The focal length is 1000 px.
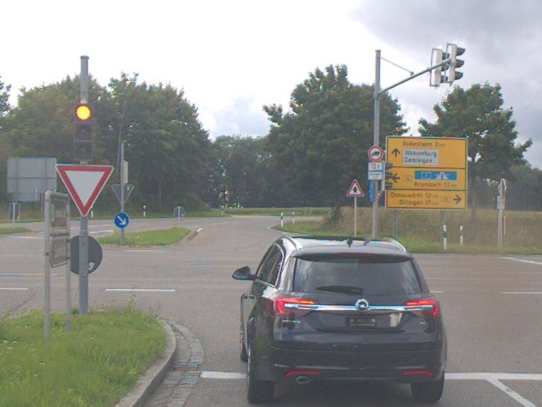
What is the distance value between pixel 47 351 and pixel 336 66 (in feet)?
204

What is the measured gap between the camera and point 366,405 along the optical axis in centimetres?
871

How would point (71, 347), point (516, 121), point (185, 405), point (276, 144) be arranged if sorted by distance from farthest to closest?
point (276, 144), point (516, 121), point (71, 347), point (185, 405)

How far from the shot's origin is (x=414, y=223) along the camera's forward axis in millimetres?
60818

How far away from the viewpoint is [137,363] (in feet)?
33.3

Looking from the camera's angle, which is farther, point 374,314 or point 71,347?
point 71,347

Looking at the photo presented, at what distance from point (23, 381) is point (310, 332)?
7.87ft

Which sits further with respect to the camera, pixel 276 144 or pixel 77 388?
pixel 276 144

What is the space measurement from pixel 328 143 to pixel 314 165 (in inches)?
87.5

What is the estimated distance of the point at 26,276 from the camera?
2476cm

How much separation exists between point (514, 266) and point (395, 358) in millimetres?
24648

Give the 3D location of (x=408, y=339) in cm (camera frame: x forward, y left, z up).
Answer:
(826, -114, -108)

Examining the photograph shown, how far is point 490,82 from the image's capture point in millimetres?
57678

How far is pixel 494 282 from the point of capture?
25.5 meters

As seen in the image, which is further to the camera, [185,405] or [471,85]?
[471,85]

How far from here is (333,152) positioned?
68648 millimetres

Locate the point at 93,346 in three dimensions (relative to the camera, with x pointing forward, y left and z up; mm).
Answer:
(10353, 1789, -1387)

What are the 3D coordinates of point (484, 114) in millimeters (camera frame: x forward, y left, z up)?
(56190, -12148, 4825)

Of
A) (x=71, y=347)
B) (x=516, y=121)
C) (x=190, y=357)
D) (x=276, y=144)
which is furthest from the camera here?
(x=276, y=144)

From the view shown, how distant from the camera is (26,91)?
79.7m

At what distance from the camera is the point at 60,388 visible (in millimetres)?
8226

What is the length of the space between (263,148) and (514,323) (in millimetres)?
54896

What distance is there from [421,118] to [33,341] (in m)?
47.3
